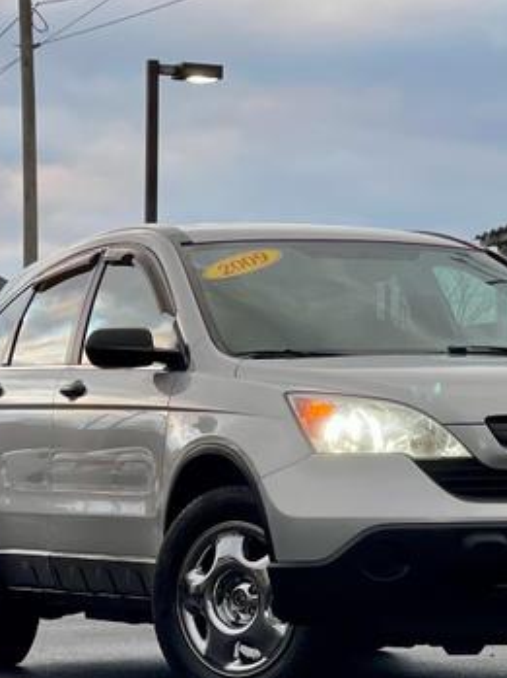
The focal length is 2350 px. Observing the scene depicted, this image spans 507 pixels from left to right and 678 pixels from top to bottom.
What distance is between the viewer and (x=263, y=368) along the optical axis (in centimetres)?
889

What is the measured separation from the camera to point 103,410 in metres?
9.78

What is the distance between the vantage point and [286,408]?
8.58 m

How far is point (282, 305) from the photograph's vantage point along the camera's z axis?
9491 millimetres

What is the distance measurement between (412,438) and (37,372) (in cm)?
271

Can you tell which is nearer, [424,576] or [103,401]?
[424,576]

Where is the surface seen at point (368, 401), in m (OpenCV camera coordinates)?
(0.41, 0.22, 8.42)

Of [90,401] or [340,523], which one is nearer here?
[340,523]

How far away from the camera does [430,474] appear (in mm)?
8283

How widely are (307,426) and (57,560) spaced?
197 centimetres

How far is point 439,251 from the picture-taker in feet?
33.7

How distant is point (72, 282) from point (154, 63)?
21264 millimetres

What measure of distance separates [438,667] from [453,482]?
2.52 meters

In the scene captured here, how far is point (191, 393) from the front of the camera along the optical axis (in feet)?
30.0

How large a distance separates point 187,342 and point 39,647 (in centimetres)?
310

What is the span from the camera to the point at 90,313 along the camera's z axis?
10.4m

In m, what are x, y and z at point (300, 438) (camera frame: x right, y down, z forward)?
(0.17, 0.36, 8.48)

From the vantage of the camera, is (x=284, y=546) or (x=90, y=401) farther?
(x=90, y=401)

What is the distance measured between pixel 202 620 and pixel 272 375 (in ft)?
3.24

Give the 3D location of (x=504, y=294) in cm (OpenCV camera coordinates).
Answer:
(108, -19, 1012)

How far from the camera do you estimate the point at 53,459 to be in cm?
1015
